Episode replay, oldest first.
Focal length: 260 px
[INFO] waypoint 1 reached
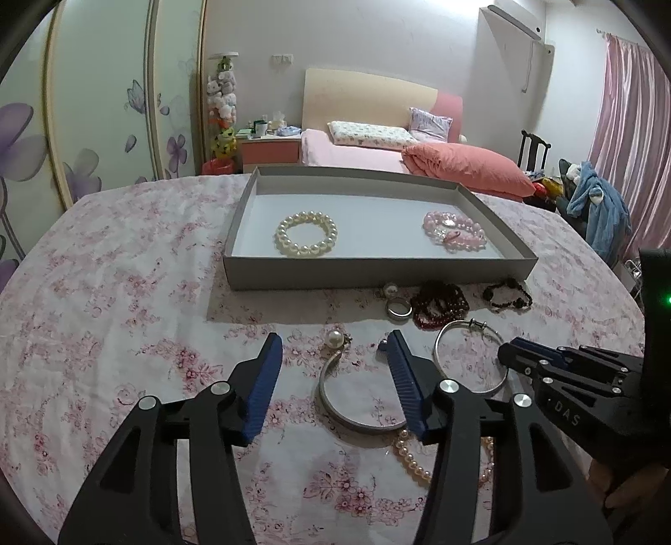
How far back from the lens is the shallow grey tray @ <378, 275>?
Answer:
20.9cm
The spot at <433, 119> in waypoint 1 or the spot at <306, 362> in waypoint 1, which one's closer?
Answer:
the spot at <306, 362> in waypoint 1
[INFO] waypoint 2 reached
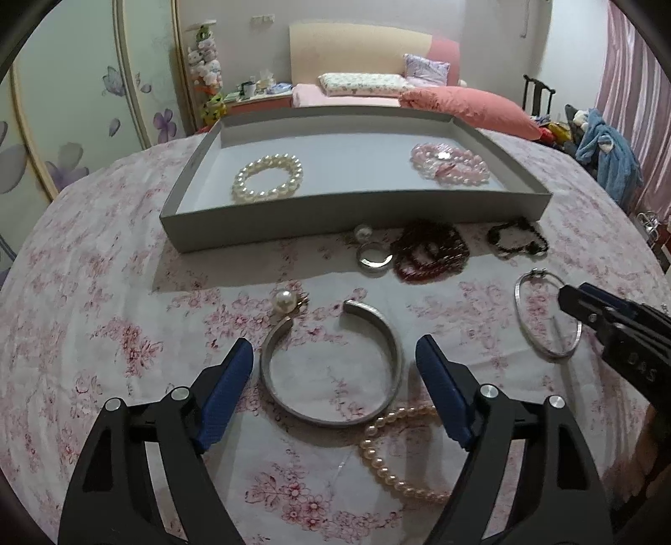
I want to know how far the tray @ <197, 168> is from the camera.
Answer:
20.5cm
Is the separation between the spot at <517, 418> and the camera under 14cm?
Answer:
yes
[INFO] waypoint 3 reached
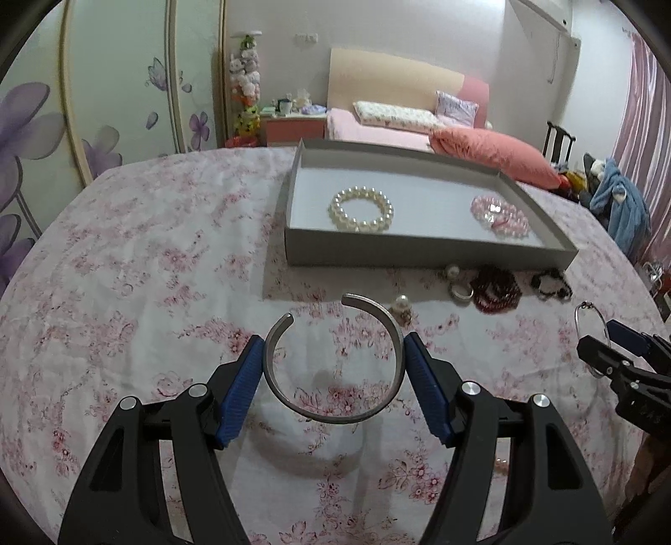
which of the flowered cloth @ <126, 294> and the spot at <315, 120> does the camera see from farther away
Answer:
the spot at <315, 120>
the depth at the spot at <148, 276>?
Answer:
17.3cm
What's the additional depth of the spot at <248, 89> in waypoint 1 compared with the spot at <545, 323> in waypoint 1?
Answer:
145.0cm
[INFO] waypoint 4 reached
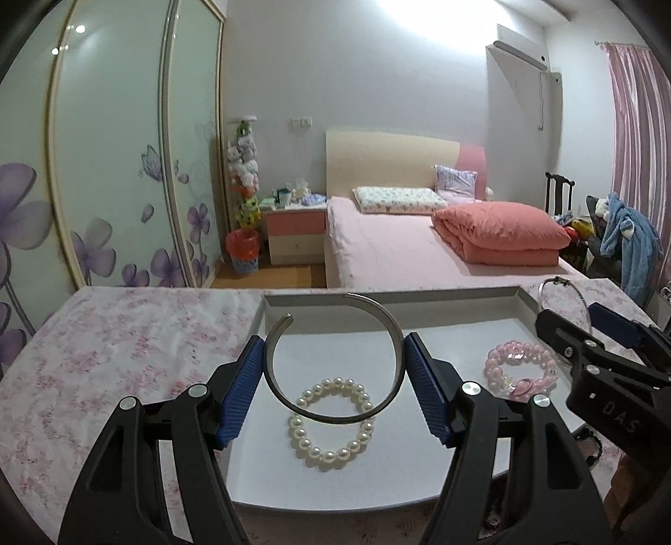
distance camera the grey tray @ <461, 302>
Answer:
28.3cm
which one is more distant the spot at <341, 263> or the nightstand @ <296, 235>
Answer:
the nightstand @ <296, 235>
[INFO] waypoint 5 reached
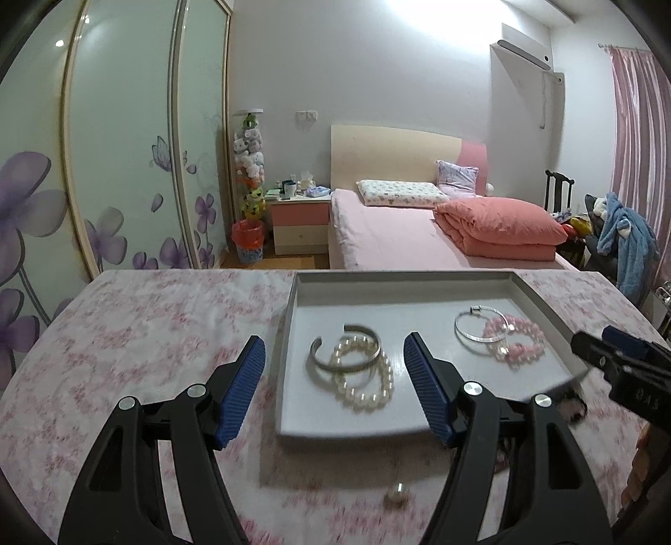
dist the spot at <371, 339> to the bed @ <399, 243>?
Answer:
104.9cm
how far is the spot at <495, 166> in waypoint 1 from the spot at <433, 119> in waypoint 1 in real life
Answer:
108.4cm
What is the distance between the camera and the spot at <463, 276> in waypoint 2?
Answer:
15.5cm
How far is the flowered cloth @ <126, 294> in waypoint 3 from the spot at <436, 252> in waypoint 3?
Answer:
25.1cm
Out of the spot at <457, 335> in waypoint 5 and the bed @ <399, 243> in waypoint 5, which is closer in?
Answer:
the spot at <457, 335> in waypoint 5
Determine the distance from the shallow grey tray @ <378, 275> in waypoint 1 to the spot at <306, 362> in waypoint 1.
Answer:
9.1cm
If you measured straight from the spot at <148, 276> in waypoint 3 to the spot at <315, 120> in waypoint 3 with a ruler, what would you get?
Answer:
185.1cm
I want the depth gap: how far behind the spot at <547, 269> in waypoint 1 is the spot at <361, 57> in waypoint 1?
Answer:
131.6cm
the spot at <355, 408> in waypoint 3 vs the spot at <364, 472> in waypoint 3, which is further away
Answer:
the spot at <355, 408> in waypoint 3
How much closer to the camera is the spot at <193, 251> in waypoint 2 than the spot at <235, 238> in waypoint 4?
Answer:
167.5cm
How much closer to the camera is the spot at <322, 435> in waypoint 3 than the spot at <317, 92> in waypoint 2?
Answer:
136.3cm
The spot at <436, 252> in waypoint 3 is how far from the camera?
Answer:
19.0cm
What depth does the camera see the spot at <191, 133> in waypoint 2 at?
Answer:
169.0cm
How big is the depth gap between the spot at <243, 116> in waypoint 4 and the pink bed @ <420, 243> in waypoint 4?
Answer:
45.6cm
